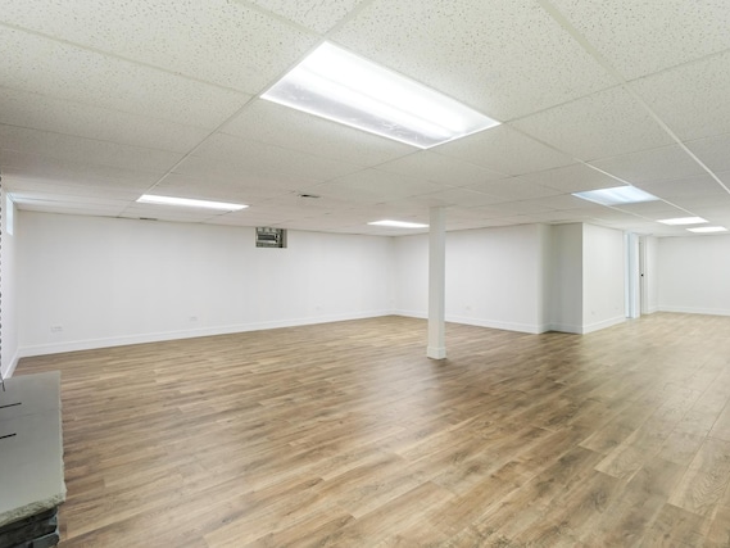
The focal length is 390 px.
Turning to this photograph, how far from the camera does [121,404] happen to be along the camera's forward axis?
393 cm

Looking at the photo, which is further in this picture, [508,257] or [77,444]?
[508,257]

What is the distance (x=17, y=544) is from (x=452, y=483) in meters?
2.13

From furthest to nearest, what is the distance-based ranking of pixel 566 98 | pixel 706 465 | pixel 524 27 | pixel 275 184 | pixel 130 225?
1. pixel 130 225
2. pixel 275 184
3. pixel 706 465
4. pixel 566 98
5. pixel 524 27

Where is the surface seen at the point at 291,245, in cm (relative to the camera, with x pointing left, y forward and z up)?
(171, 911, 66)

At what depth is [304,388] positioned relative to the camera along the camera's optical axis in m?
4.42

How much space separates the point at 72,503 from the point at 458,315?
8112 mm

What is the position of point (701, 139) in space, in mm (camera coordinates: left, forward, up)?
(-2210, 2477, 884)

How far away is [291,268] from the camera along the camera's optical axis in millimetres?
9123

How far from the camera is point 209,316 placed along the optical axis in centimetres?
793

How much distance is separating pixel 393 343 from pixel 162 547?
208 inches

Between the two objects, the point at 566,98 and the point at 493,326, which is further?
the point at 493,326

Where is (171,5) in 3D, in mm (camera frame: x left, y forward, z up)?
(635, 1289, 881)

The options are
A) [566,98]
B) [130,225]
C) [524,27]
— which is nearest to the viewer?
[524,27]

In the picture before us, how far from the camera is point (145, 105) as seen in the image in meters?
2.08

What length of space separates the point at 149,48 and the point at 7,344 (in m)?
5.14

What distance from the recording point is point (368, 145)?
272 cm

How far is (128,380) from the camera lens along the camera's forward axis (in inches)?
188

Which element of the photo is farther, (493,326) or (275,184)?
(493,326)

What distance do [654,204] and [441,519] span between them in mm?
5260

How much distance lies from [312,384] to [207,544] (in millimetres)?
2649

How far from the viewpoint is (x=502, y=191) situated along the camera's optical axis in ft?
14.1

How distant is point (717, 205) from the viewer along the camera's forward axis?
5.23 m
